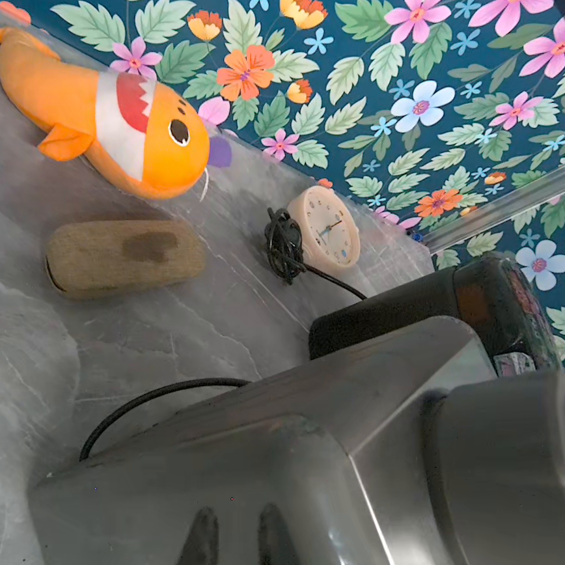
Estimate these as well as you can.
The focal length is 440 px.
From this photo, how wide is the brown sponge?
Edge to edge, the brown sponge spans 2.5 in.
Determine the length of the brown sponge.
The estimate for the length of the brown sponge is 6.2 in.
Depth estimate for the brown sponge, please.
The depth of the brown sponge is 15.4 in.
